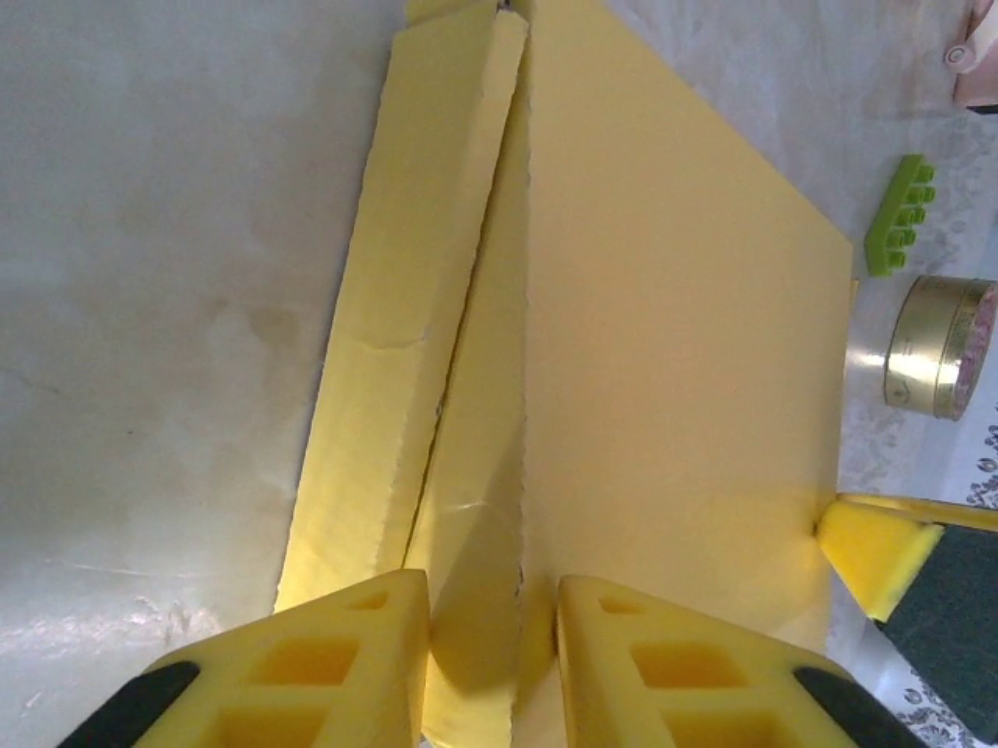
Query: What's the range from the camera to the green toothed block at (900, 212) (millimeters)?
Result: That's 330 millimeters.
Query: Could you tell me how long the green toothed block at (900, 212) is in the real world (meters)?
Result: My estimate is 0.071 meters.
